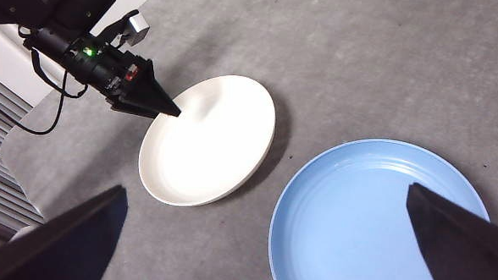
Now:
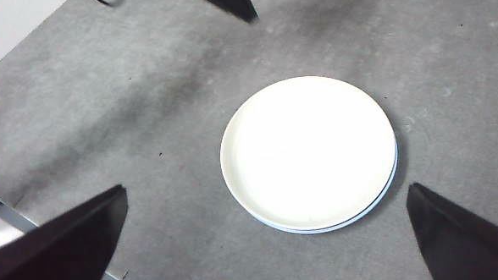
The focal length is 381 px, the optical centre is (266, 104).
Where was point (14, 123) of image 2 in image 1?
[75, 141]
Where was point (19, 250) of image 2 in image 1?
on the gripper
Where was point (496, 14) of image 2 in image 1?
out of view
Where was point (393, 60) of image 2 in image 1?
out of view
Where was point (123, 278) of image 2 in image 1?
out of view
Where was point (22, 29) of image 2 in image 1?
hidden
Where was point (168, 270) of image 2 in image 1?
out of view
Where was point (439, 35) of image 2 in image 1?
out of view
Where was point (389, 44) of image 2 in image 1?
[496, 86]
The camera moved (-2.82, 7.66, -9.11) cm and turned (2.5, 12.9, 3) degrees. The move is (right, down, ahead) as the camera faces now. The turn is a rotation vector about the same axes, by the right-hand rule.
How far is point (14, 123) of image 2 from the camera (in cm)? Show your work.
Same point in image 1: (75, 141)
Lens distortion: small
Corrected for the turn = (75, 141) rotated by (-2.5, -12.9, -3) degrees = (-47, 179)
Parallax in x = -47 − 14 = -61 px
Pixels from centre = -47 − 266 = -313 px
Depth = (focal length × move right − pixels from centre × move ahead) / parallax = (381 × (-2.82) − (-313) × (-9.11)) / (-61) = (-1074.42 − 2851.43) / (-61) = -3925.85 / (-61) = 64.4 cm
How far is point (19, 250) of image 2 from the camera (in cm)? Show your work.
Same point in image 1: it moves with the camera, so can't triangulate
Depth by eye ≈ 8.2 cm
